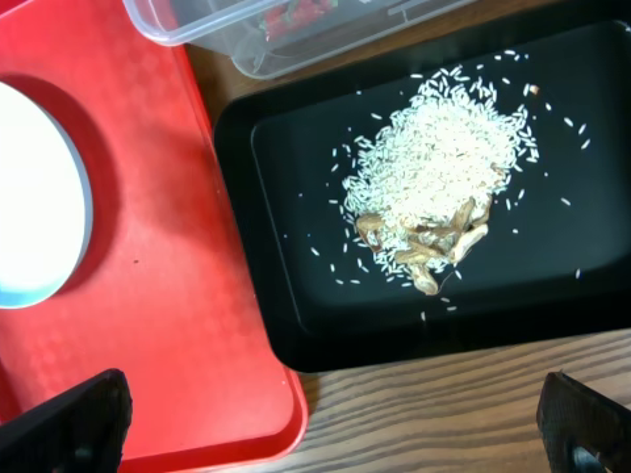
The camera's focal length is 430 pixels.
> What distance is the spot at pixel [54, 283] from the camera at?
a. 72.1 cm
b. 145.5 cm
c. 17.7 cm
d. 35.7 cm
d. 35.7 cm
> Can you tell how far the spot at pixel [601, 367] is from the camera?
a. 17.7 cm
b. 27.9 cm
b. 27.9 cm
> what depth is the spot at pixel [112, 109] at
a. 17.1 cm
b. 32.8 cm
b. 32.8 cm
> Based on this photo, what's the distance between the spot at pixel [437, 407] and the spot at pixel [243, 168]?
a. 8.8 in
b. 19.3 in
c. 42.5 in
a. 8.8 in
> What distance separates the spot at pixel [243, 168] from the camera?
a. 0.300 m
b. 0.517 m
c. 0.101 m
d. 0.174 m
a. 0.300 m
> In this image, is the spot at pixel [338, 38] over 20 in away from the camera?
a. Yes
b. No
b. No
